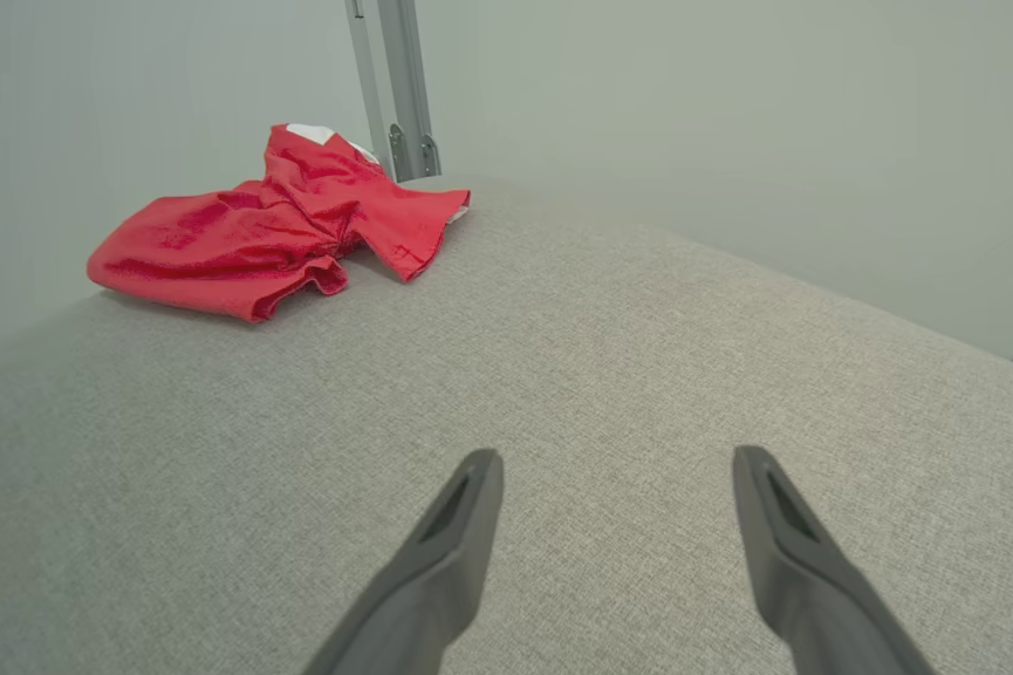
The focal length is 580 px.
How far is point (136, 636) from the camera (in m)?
0.226
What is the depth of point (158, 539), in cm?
25.3
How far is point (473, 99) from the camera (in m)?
0.912
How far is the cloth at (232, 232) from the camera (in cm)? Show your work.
Actual size ~ 22.5 cm
Edges: (88, 271), (400, 187)
Size in pixels = sqrt((400 - 88)**2 + (271 - 187)**2) = 323 px
Distance = focal length * actual size / size in pixels = 580 * 22.5 / 323 = 40.4 cm
